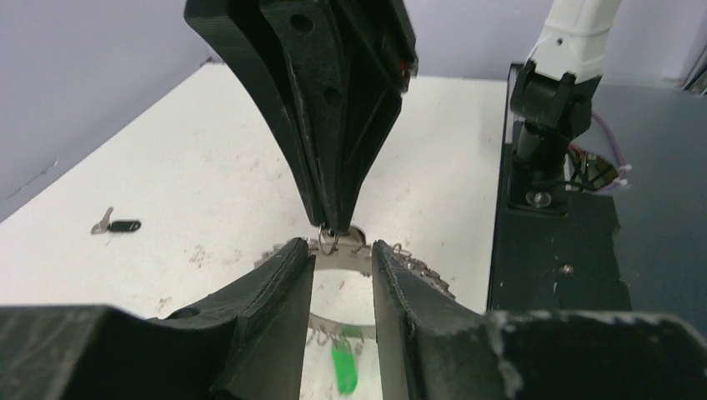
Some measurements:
Is the green key less than 100mm from where the fingers end? (yes/no)
Answer:
no
